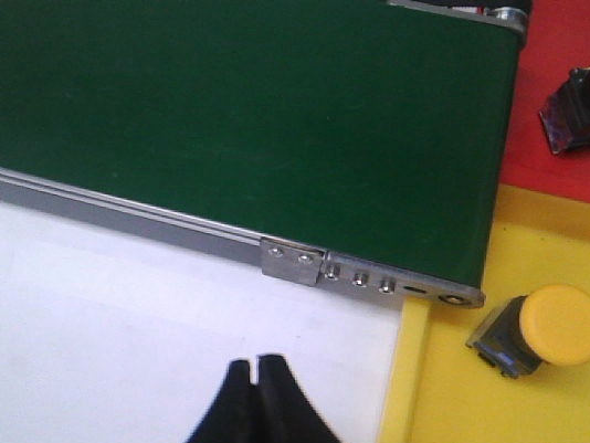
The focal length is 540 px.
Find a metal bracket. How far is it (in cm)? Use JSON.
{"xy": [292, 262], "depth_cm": 29.3}
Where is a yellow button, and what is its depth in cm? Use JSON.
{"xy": [561, 320], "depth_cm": 25.3}
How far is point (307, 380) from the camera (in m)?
0.321
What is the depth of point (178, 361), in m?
0.327
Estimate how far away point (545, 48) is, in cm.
38.3
